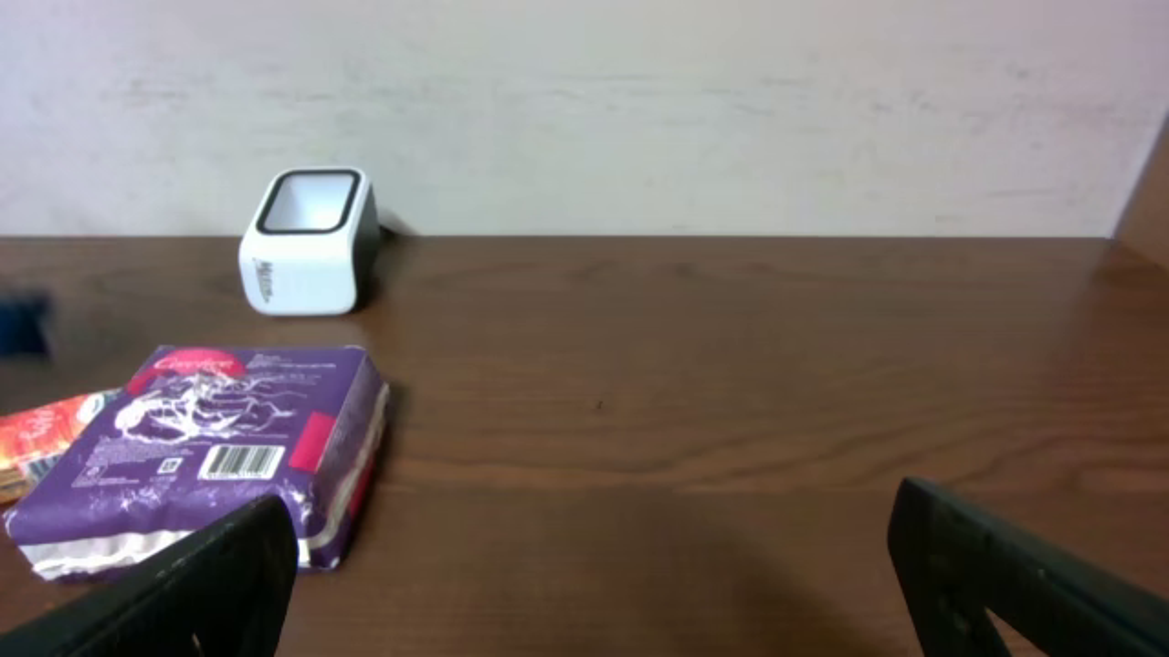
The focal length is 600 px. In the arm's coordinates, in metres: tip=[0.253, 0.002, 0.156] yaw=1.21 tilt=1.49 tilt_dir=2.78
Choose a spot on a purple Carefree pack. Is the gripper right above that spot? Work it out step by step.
Purple Carefree pack: at (232, 426)
Spot straight below the gripper: below the image
Offset right in the image ≈ -0.162 m
Offset up in the image ≈ 0.149 m
Image right, in the arm's axes = (cos(yaw), sin(yaw)) = (cos(1.21), sin(1.21)) = (0.353, 0.936)
Image up, in the arm's axes = (-sin(yaw), cos(yaw)) = (-0.936, 0.353)
Move = offset right * image right + offset up * image up = -0.162 * (0.353, 0.936) + 0.149 * (-0.936, 0.353) = (-0.197, -0.099) m
Target = tip + move = (0.253, 0.002) + (-0.197, -0.099) = (0.056, -0.097) m
Distance to move = sqrt((-0.197)^2 + (-0.099)^2) = 0.220 m
Lined up (within 0.02 m)? 0.220 >= 0.02, so no
